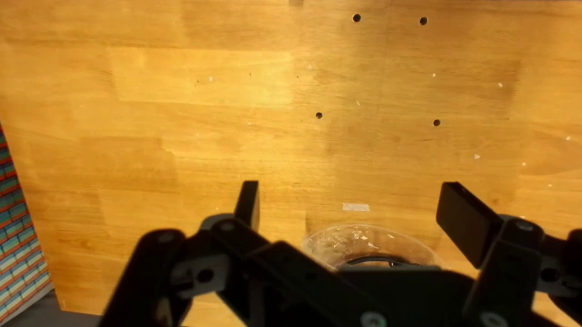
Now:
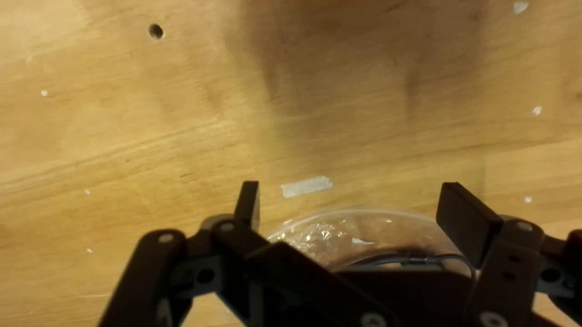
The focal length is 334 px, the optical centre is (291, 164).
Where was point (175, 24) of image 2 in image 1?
[329, 115]
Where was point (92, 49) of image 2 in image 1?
[285, 113]
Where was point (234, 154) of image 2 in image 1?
[328, 180]
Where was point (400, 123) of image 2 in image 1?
[413, 190]
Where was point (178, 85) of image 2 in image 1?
[317, 141]
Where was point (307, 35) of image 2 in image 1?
[385, 140]
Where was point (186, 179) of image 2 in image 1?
[296, 185]
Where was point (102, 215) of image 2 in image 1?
hidden
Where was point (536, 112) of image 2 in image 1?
hidden
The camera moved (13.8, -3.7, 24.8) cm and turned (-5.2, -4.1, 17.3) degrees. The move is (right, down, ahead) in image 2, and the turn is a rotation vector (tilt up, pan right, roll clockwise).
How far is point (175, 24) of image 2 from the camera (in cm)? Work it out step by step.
Same point in image 1: (329, 115)
Lens distortion: small
Corrected for the turn = (329, 115) rotated by (5.2, 4.1, -17.3) degrees = (333, 70)
Parallax in x = 333 - 175 = 158 px
Pixels from centre = 333 - 291 = 42 px
Depth = (focal length * move right - pixels from centre * move ahead) / parallax = (334 * 13.8 - 42 * 24.8) / 158 = (4609.2 - 1041.6) / 158 = 3567.6 / 158 = 22.6 cm
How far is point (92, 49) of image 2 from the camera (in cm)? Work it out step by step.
Same point in image 1: (285, 113)
Lens distortion: small
Corrected for the turn = (285, 113) rotated by (5.2, 4.1, -17.3) degrees = (289, 83)
Parallax in x = 289 - 92 = 197 px
Pixels from centre = 289 - 291 = -2 px
Depth = (focal length * move right - pixels from centre * move ahead) / parallax = (334 * 13.8 - (-2) * 24.8) / 197 = (4609.2 - (-49.6)) / 197 = 4658.8 / 197 = 23.6 cm
